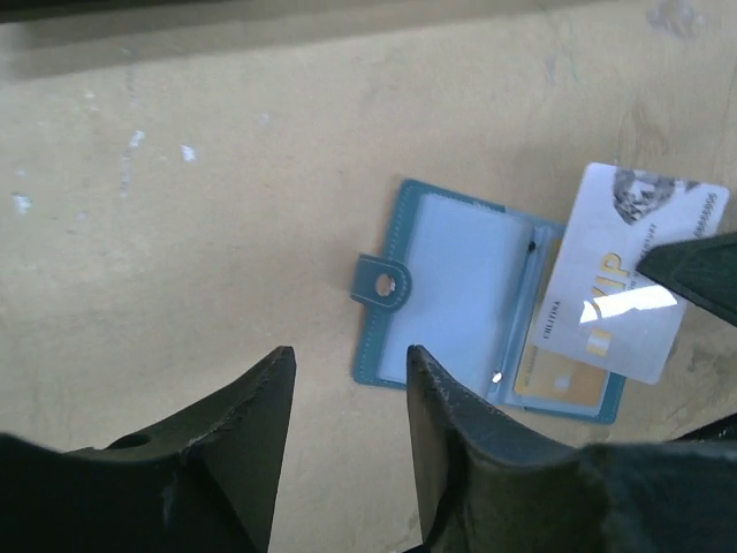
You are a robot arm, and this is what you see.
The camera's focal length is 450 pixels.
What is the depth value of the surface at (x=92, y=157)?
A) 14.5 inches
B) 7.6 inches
B)
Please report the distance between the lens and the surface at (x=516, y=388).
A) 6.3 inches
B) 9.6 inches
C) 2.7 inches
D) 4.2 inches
B)
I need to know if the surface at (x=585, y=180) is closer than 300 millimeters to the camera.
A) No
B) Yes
B)
